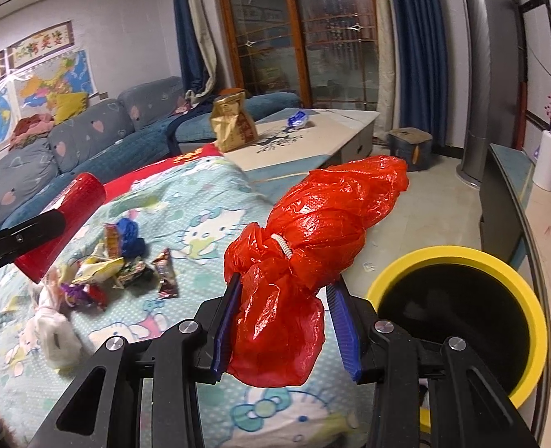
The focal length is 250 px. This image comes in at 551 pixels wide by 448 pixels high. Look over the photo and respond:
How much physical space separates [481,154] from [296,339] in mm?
1765

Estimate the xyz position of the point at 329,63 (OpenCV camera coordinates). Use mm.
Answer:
(505, -1519, 2001)

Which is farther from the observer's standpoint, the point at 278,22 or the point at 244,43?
the point at 244,43

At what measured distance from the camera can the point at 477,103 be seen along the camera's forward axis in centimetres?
104.5

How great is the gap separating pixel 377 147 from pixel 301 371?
2.11 meters

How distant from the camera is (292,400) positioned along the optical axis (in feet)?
0.51

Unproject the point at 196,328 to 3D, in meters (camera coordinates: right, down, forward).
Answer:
(-0.026, 0.035, 0.075)

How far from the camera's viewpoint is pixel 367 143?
134.7cm

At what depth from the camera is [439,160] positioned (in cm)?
161.8

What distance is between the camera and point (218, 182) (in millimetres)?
443

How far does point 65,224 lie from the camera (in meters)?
0.13

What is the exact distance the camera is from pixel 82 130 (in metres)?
1.86

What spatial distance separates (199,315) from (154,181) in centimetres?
53.5

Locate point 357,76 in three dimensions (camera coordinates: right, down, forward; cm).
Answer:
(74.9, -135.1, 194.0)

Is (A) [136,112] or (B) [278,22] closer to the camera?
(B) [278,22]

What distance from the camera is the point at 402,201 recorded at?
4.234ft

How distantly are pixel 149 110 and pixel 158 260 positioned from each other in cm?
284.9

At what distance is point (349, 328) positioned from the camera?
0.252ft

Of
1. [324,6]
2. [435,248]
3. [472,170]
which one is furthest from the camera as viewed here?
[324,6]

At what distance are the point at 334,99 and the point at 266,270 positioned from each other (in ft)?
8.25

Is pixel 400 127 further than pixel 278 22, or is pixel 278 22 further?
pixel 278 22

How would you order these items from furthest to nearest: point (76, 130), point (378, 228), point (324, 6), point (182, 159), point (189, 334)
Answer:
1. point (76, 130)
2. point (324, 6)
3. point (378, 228)
4. point (182, 159)
5. point (189, 334)

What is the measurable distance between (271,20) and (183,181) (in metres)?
2.44
